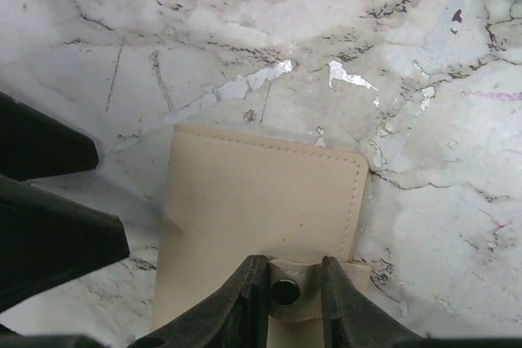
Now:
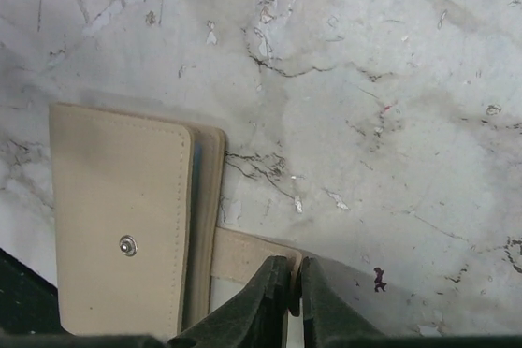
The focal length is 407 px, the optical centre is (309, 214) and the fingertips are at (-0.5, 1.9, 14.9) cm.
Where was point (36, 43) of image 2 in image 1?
[102, 124]
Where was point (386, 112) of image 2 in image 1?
[500, 230]
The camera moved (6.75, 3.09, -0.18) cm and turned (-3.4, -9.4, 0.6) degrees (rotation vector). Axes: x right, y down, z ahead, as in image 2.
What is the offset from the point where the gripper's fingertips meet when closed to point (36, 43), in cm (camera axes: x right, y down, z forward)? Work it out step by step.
Same point in image 1: (102, 124)
Lens distortion: small
With the camera's turn undone = (102, 124) rotated by (3.4, 9.4, -0.6) degrees = (177, 107)
Shift in x = 177 − 36 = 141 px
Pixels from centre = 177 − 309 = -132 px
Depth = (focal length × move right − pixels from centre × move ahead) ÷ shift = (407 × 6.75 − (-132) × (-0.18)) ÷ 141 = (2747.25 − 23.76) ÷ 141 = 2723.49 ÷ 141 = 19.3 cm
Right of the camera ≈ -13.1 cm
Down from the camera ≈ -8.3 cm
Offset = (right, down, depth) − fingertips = (-13.1, -8.3, 19.3) − (-0.5, 1.9, 14.9) = (-12.6, -10.2, 4.4) cm
Would closing now pinch that exact spot? no
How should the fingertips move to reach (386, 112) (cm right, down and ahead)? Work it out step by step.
Same point in image 1: (500, 230)
Lens distortion: small
With the camera's turn undone = (500, 230) rotated by (3.4, 9.4, -0.6) degrees = (589, 204)
Shift in x = 589 − 386 = 203 px
Pixels from centre = 589 − 309 = 280 px
Depth = (focal length × move right − pixels from centre × move ahead) ÷ shift = (407 × 6.75 − 280 × (-0.18)) ÷ 203 = (2747.25 − (-50.4)) ÷ 203 = 2797.65 ÷ 203 = 13.8 cm
Right of the camera = (x − centre x) × depth ÷ focal length = (386 − 309) × 13.8 ÷ 407 = 2.6 cm
Down from the camera = (y − centre y) × depth ÷ focal length = (112 − 214) × 13.8 ÷ 407 = -3.5 cm
Offset = (right, down, depth) − fingertips = (2.6, -3.5, 13.8) − (-0.5, 1.9, 14.9) = (3.1, -5.4, -1.1) cm
Would closing now pinch that exact spot? no
